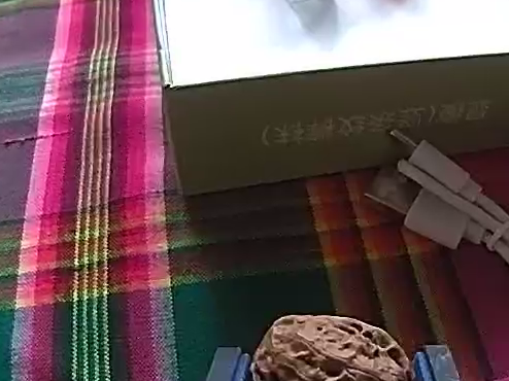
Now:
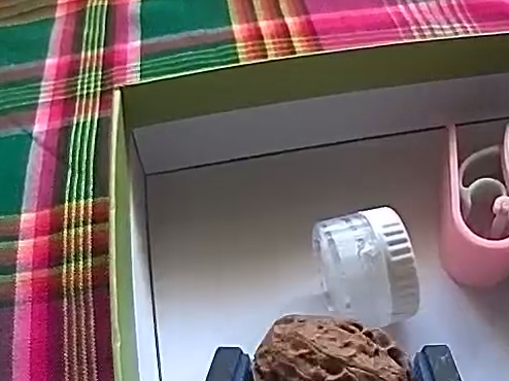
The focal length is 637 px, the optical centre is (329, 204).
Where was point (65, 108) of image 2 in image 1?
out of view
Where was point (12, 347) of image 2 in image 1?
[58, 26]
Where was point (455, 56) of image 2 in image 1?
out of view
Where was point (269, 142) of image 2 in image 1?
out of view
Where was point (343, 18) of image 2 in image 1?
out of view
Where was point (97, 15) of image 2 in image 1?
out of view
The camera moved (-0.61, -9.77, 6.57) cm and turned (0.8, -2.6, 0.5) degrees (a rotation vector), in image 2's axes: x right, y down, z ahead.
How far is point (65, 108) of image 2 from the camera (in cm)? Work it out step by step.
Same point in image 1: out of view, so can't triangulate
Depth by eye ≈ 20.6 cm
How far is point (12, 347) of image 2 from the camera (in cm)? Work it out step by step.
Same point in image 1: (58, 26)
Lens distortion: too large to triangulate
Depth by eye ≈ 14.8 cm
